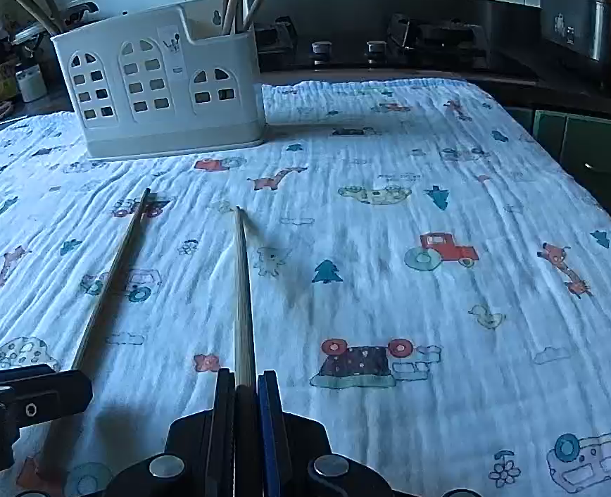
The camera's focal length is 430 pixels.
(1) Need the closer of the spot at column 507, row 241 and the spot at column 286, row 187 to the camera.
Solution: spot at column 507, row 241
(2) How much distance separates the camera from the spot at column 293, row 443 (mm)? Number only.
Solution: 85
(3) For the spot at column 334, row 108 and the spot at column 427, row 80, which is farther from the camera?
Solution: spot at column 427, row 80
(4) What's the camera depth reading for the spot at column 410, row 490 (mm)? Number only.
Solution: 135
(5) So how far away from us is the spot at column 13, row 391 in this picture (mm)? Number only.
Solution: 121
